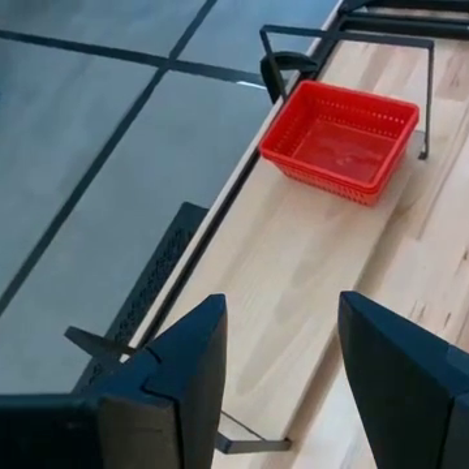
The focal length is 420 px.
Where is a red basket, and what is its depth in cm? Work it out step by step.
Position in the image: (335, 141)
Edge pixels: (279, 114), (400, 158)
Size in pixels = √((400 − 279)² + (158 − 114)²) = 129 px
True size ≈ 15.9 cm
Depth = focal length × true size ÷ size in pixels = 420 × 15.9 ÷ 129 = 51.8 cm
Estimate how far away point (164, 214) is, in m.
1.788
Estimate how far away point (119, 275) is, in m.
1.735
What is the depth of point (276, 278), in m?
0.510
